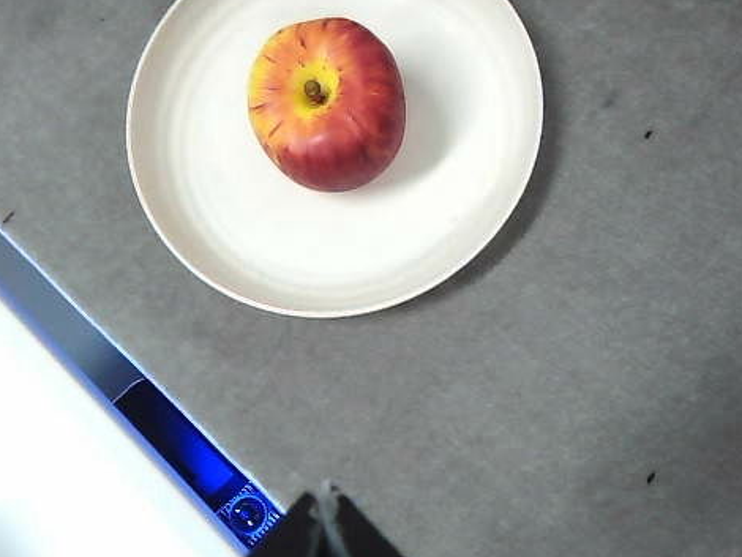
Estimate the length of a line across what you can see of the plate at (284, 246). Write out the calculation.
True size ≈ 19.9 cm
Edge pixels: (128, 155), (535, 155)
Size in pixels = 535 − 128 = 407 px
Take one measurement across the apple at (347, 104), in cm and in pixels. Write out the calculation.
True size ≈ 6.9 cm
Edge pixels: (248, 104), (404, 104)
Size in pixels = 404 − 248 = 156 px
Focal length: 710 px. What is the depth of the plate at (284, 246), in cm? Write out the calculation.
Depth = focal length × true size ÷ size in pixels = 710 × 19.9 ÷ 407 = 34.7 cm
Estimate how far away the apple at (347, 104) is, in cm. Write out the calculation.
Depth = focal length × true size ÷ size in pixels = 710 × 6.9 ÷ 156 = 31.4 cm
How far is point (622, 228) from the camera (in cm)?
34.2
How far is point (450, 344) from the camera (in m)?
0.345
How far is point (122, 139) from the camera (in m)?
0.381
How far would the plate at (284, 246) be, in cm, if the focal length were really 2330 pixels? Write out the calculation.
Depth = focal length × true size ÷ size in pixels = 2330 × 19.9 ÷ 407 = 113.9 cm
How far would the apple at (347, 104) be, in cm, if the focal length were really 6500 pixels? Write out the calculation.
Depth = focal length × true size ÷ size in pixels = 6500 × 6.9 ÷ 156 = 287.5 cm
